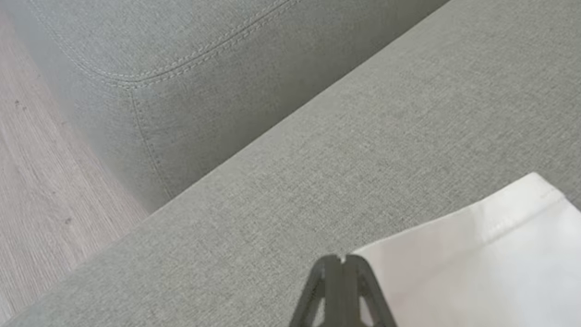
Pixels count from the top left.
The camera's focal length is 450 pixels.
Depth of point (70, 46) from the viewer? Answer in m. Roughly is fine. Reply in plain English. The z-distance from the camera to point (70, 46) is 0.43 m.
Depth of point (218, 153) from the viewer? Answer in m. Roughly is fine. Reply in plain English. The z-distance from the camera to point (218, 153) is 0.42 m.
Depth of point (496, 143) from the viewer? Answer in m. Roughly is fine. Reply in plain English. The z-distance from the camera to point (496, 143) is 0.22 m.
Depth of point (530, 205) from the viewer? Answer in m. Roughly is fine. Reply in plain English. The z-distance from the camera to point (530, 205) is 0.19 m.
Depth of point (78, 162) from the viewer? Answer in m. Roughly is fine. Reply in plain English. The z-distance from the camera to point (78, 162) is 0.84 m.
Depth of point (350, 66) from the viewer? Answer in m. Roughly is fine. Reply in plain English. The z-distance from the camera to point (350, 66) is 0.45 m.
